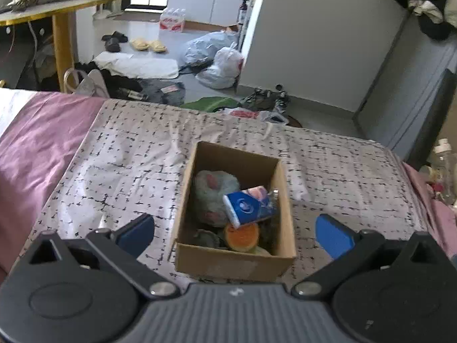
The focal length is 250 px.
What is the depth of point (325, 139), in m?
0.67
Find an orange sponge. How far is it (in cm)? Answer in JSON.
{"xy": [241, 234], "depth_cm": 35.0}
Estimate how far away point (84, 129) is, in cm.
51.4
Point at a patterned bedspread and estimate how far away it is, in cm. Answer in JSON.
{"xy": [122, 155], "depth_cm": 49.2}
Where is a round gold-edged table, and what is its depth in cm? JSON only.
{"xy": [59, 5], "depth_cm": 47.0}
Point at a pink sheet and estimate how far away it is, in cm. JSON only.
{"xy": [35, 147], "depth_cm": 43.9}
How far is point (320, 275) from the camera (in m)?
0.07
